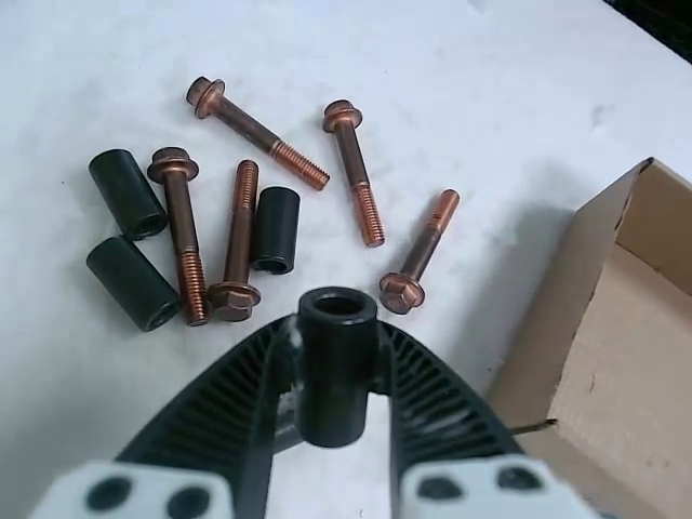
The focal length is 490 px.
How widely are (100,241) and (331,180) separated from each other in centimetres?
10.5

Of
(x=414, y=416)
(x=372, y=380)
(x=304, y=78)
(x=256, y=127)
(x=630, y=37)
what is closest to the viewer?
(x=414, y=416)

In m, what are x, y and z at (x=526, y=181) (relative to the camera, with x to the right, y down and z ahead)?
(0.096, -0.044, 0.275)

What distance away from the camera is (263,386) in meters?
0.102

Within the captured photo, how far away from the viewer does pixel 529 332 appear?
0.220 m

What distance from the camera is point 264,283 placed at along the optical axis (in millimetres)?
206

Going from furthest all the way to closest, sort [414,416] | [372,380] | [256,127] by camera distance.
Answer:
[256,127], [372,380], [414,416]

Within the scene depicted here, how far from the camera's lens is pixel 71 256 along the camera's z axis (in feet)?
0.624

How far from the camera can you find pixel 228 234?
21.2 centimetres

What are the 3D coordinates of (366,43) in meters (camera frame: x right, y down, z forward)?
(0.006, -0.128, 0.290)

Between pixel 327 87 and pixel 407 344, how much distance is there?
0.624ft

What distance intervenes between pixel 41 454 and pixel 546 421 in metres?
0.166

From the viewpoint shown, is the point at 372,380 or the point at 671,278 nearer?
the point at 372,380

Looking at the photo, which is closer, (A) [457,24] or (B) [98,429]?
(B) [98,429]

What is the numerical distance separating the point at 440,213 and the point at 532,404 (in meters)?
0.101

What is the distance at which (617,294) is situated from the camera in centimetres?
25.5

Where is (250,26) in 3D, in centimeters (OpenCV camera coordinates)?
(-5.8, -12.9, 27.1)

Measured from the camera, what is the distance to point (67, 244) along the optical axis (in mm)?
192

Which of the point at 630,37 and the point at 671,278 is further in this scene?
the point at 630,37

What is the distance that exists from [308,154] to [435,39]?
0.432 ft

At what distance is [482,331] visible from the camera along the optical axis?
0.225 meters

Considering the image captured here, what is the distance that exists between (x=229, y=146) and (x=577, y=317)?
0.170 m

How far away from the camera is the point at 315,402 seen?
0.123m
